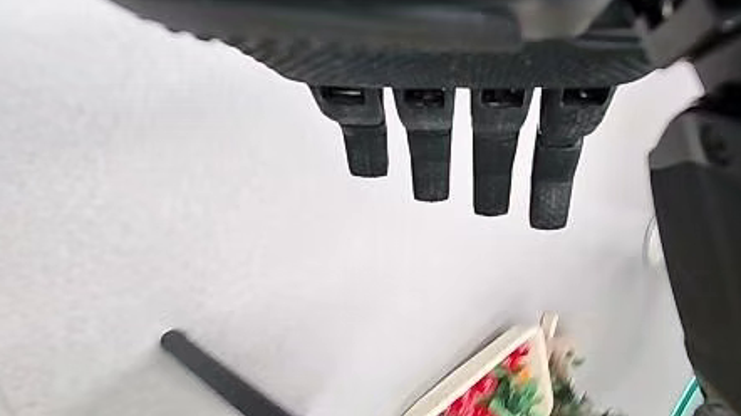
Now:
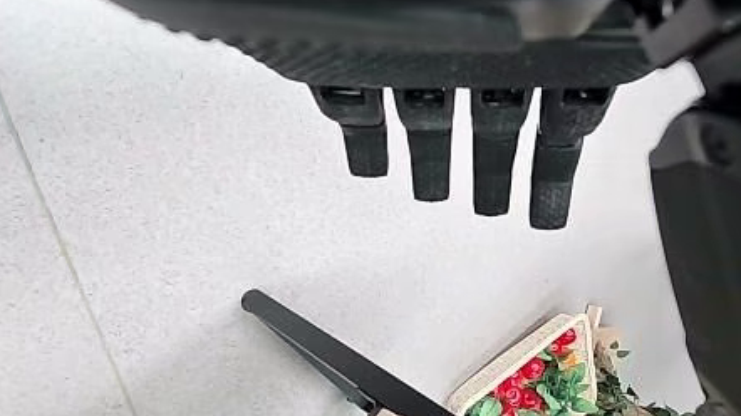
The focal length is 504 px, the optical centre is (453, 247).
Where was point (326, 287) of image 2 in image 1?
[258, 319]
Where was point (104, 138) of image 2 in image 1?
out of view
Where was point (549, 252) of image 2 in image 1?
[500, 265]
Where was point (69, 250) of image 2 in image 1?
out of view
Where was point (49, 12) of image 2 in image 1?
out of view
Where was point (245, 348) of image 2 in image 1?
[169, 389]
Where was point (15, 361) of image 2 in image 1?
out of view
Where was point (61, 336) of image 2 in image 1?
out of view
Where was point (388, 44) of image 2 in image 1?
on the gripper
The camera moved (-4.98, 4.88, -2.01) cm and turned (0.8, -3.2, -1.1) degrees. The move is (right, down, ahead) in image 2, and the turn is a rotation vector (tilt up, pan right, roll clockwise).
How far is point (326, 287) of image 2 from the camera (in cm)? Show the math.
In image 1: (258, 319)
Lens distortion: small
Corrected for the turn = (258, 319) rotated by (-0.8, 3.2, 1.1) degrees = (288, 321)
Parallax in x = 288 - 326 = -38 px
Pixels from centre = 288 - 453 = -165 px
Depth = (focal length · move right - pixels from centre · move ahead) / parallax = (504 · (-4.98) - (-165) · (-2.01)) / (-38) = (-2509.92 - 331.65) / (-38) = -2841.57 / (-38) = 74.8 cm
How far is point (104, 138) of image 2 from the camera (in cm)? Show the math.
In image 1: out of view, so can't triangulate
Estimated depth ≈ 52.5 cm
